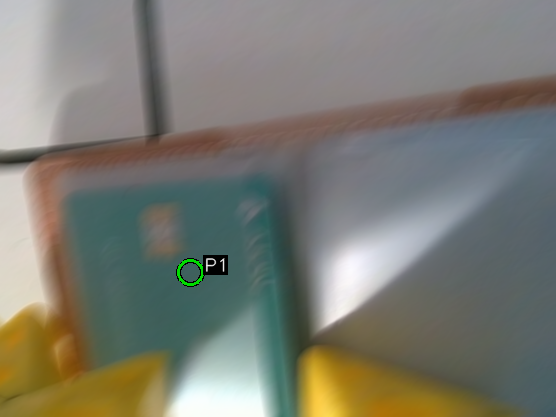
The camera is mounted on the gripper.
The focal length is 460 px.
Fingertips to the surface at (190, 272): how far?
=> about 2.3 cm
